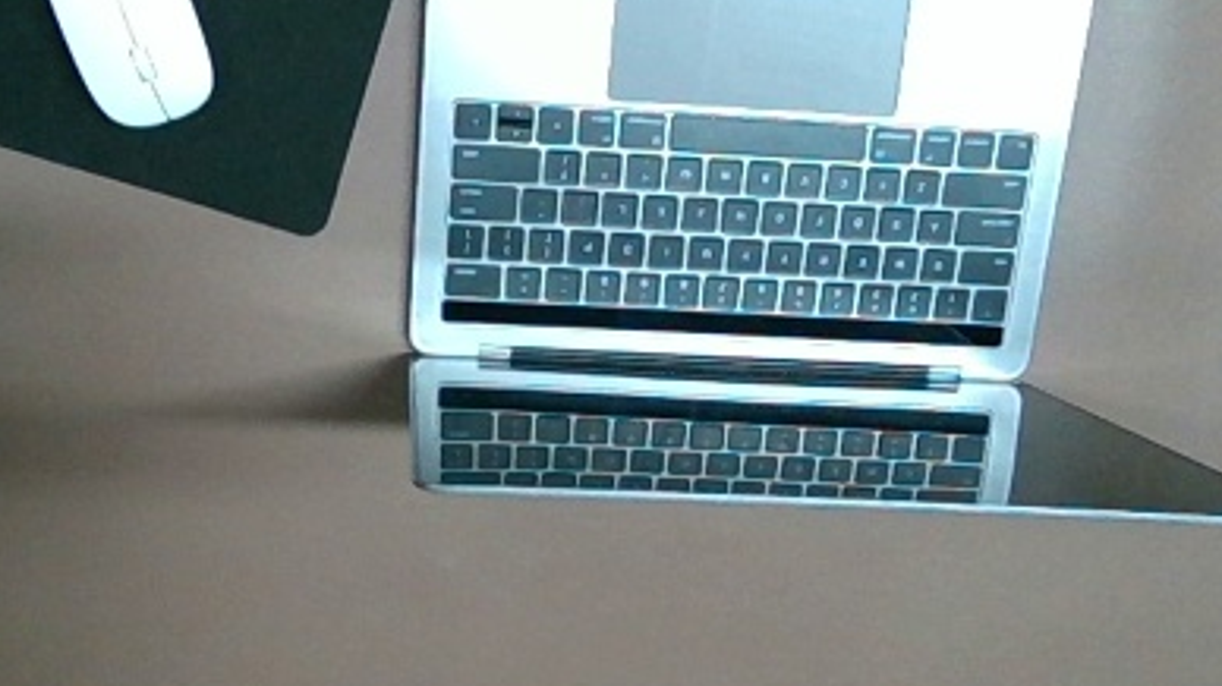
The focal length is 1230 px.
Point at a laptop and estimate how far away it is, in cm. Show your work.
Pixel: (744, 149)
Opposite edges: (416, 184), (1054, 224)
Apparent span = √((1054 - 416)² + (224 - 184)²) = 639 px
True span ≈ 30.4 cm
Distance from the camera = focal length × true span / apparent span = 1230 × 30.4 / 639 = 58.5 cm
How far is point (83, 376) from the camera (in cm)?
58.3
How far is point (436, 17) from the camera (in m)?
0.54
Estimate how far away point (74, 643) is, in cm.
61.7
